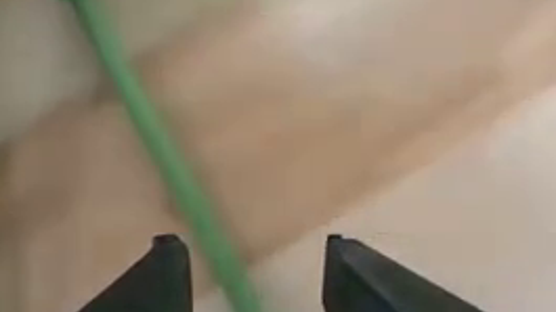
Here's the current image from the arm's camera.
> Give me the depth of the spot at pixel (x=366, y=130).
Approx. 12.4 cm.
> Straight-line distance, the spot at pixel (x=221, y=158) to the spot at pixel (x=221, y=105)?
Approx. 0.9 cm.
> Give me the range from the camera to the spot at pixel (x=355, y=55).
Approx. 12.1 cm.
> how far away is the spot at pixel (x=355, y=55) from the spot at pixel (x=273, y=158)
Approx. 2.3 cm.
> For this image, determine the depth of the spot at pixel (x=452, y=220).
Approx. 13.0 cm.
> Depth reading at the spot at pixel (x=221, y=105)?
Approx. 11.9 cm.
